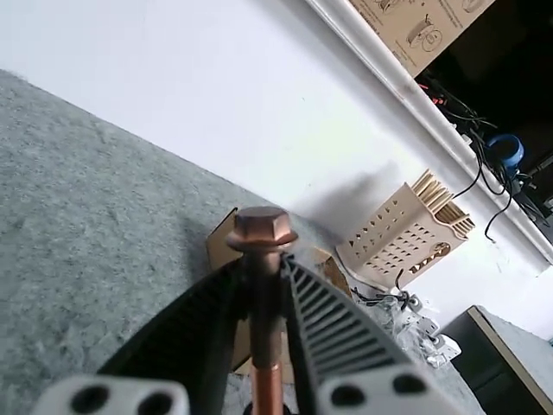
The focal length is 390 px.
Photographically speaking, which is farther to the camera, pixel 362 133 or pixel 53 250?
pixel 362 133

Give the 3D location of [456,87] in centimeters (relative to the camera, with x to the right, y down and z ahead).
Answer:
(36.9, -24.5, 80.2)

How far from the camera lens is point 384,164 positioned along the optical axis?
638mm

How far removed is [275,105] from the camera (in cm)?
49.9

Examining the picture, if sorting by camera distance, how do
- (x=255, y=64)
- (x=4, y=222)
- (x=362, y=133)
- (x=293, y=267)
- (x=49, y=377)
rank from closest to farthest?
(x=293, y=267) < (x=49, y=377) < (x=4, y=222) < (x=255, y=64) < (x=362, y=133)

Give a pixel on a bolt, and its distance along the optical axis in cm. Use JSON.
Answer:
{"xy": [263, 231], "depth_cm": 11.2}

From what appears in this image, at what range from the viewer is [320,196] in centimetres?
63.7

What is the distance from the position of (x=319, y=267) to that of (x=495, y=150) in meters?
0.512

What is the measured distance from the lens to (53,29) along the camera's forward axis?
0.369 metres

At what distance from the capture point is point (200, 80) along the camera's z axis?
1.465 ft

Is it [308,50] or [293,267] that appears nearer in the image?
[293,267]

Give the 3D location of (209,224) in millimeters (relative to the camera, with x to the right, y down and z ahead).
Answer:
(-73, 19, 426)

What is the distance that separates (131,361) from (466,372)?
1.261 meters

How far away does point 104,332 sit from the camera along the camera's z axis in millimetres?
242

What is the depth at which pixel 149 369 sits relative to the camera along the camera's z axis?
8.1cm

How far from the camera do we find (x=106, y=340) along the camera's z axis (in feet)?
0.786

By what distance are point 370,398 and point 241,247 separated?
0.199ft

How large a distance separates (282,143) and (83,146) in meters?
0.258
